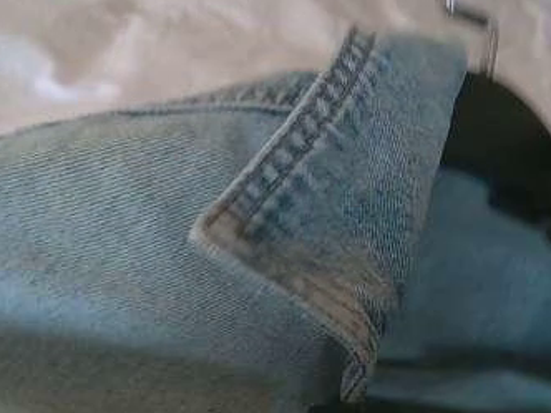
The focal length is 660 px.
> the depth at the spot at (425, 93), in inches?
Estimated at 8.8 in.
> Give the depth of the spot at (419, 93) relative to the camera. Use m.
Depth: 0.222 m.
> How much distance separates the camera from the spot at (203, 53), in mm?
Roughly 593 mm.
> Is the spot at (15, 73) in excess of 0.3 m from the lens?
Yep
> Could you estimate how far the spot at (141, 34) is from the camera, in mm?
Roughly 608 mm from the viewpoint.
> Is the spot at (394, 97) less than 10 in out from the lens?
Yep
